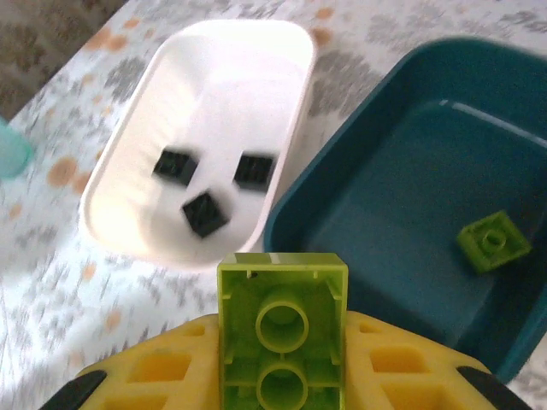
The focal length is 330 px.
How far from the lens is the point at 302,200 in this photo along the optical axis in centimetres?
24.8

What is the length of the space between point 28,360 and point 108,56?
37.6 centimetres

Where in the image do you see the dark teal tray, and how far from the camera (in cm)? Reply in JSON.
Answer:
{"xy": [401, 196], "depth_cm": 28.1}

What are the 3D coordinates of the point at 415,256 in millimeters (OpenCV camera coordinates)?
(109, 41, 259)

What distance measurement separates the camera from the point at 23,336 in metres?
0.310

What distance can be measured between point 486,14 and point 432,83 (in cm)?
13.4

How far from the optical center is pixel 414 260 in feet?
0.847

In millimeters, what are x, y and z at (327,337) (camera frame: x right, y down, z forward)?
(13, 35, 87)

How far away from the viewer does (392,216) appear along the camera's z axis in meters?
0.276

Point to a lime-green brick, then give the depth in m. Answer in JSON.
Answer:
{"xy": [282, 328], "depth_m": 0.088}

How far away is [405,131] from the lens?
0.991ft

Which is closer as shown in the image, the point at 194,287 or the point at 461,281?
the point at 461,281

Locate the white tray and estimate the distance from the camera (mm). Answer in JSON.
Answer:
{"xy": [214, 94], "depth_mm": 376}

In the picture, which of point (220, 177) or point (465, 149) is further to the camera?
point (220, 177)

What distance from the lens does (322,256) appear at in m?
0.093

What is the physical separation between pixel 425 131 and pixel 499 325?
6.66 inches

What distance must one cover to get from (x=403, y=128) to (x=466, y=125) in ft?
0.173

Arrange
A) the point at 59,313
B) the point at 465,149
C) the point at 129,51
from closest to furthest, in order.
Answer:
1. the point at 465,149
2. the point at 59,313
3. the point at 129,51

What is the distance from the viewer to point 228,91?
1.222ft

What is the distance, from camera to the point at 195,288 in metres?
0.292
